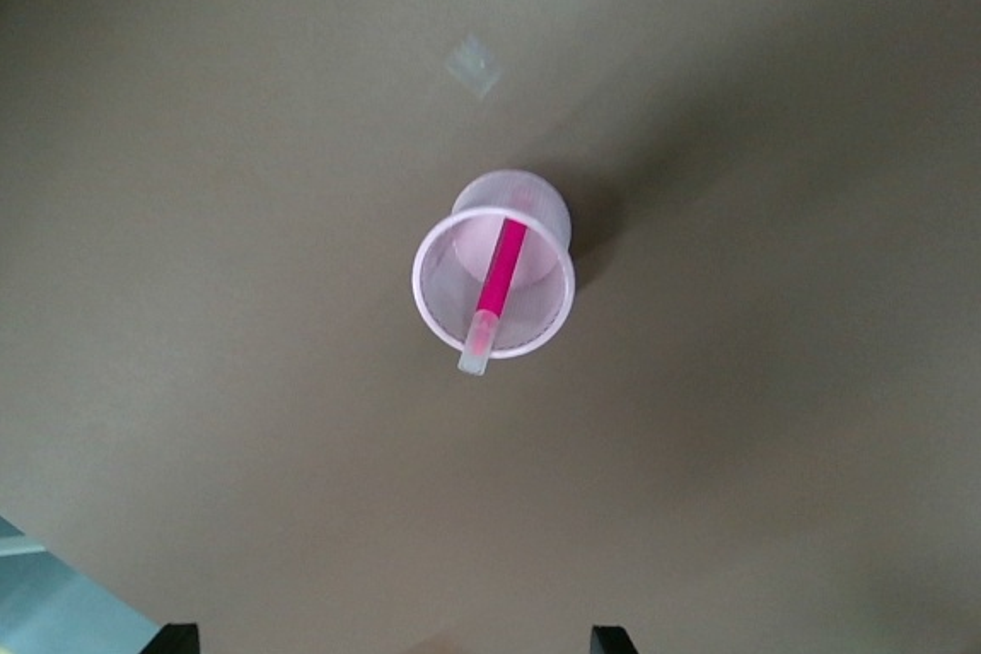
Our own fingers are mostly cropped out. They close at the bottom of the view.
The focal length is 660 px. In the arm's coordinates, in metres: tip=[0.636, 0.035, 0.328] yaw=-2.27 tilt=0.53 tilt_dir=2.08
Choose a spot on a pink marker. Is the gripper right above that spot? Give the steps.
Pink marker: pixel (505, 258)
Going straight down, the gripper lands at: (516, 238)
Offset right in the picture ~ -0.006 m
Offset up in the picture ~ -0.009 m
Picture right, in the arm's axes = (cos(yaw), sin(yaw)) = (cos(-2.27), sin(-2.27)) = (-0.644, -0.765)
Picture up, in the arm's axes = (-sin(yaw), cos(yaw)) = (0.765, -0.644)
Move = offset right * picture right + offset up * picture up = -0.006 * (-0.644, -0.765) + (-0.009) * (0.765, -0.644) = (-0.003, 0.010) m
Target = tip + move = (0.636, 0.035) + (-0.003, 0.010) = (0.633, 0.045) m
Distance to move = sqrt((-0.003)**2 + 0.010**2) = 0.010 m
Lined up (within 0.02 m)? 0.010 < 0.02, so yes
